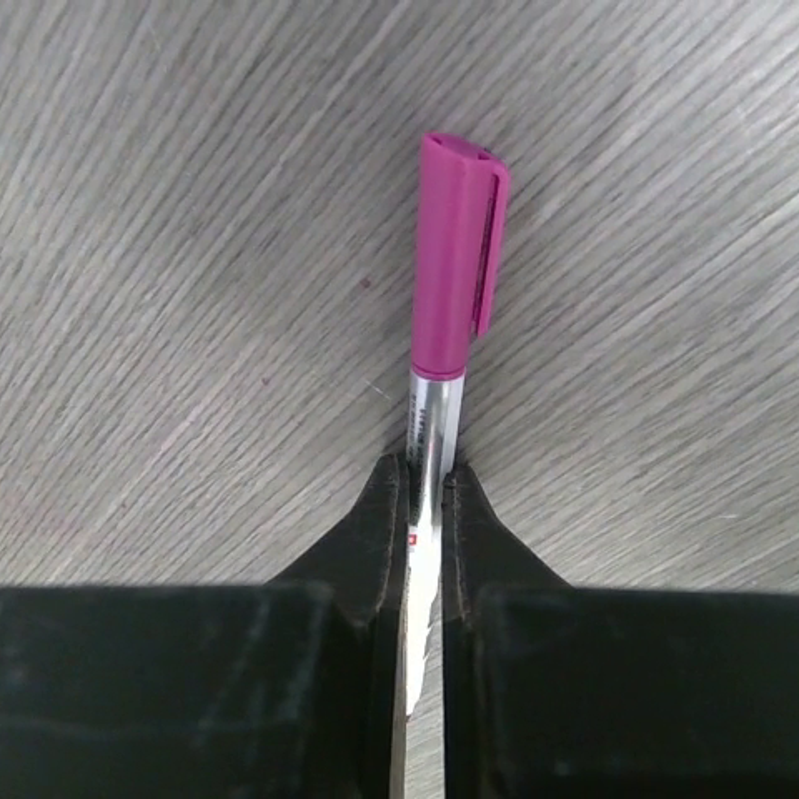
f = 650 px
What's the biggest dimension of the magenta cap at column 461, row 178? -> Looks like 0.044 metres.
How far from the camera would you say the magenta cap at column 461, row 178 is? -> The depth is 0.102 metres.
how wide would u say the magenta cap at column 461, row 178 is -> Close to 0.014 metres.
